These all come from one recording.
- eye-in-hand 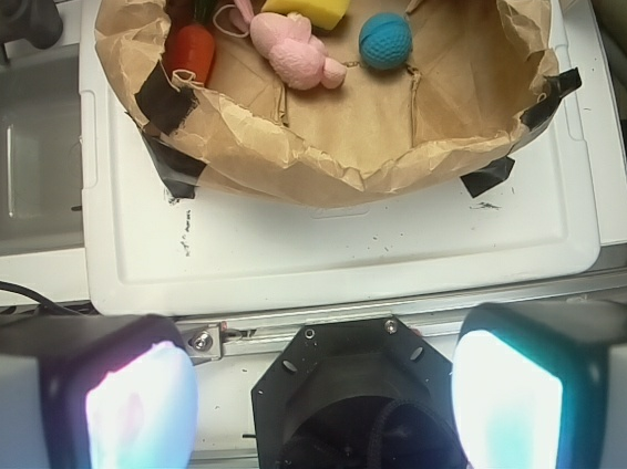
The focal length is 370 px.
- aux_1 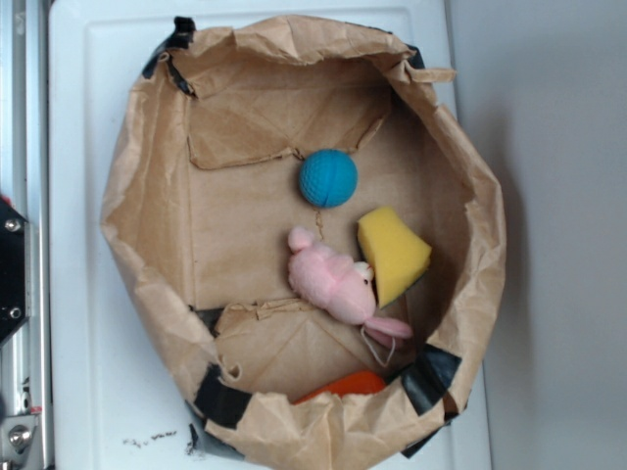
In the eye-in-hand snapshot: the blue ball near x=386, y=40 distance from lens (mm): 258
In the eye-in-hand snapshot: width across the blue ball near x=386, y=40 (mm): 38
